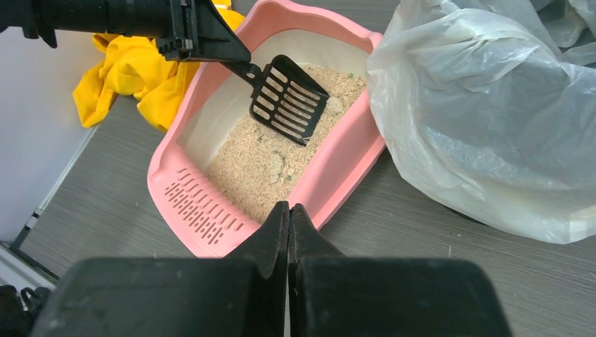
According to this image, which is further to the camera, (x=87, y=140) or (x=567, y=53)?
(x=87, y=140)

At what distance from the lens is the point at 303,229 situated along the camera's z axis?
106mm

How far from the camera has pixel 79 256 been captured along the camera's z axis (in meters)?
0.541

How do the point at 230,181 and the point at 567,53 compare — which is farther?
the point at 230,181

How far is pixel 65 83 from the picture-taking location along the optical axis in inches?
26.46

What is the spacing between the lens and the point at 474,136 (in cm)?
21.4

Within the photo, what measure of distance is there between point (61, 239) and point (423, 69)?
0.672 metres

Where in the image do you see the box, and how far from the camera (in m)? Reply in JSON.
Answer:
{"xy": [337, 165], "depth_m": 0.332}

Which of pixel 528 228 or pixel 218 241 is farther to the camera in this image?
pixel 218 241

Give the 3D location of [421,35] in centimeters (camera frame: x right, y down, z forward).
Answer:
(8.8, -9.4, 20.8)

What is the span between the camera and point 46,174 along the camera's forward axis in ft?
2.246

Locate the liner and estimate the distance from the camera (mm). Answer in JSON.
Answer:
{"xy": [485, 119], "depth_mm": 197}

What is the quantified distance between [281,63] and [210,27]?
0.368 ft

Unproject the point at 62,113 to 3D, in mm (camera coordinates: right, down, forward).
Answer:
(-527, -134, 683)

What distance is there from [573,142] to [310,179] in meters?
0.207

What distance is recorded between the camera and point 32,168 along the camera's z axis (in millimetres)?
658

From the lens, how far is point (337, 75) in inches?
19.67

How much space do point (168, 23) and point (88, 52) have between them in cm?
53.2

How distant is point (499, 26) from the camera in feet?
0.568
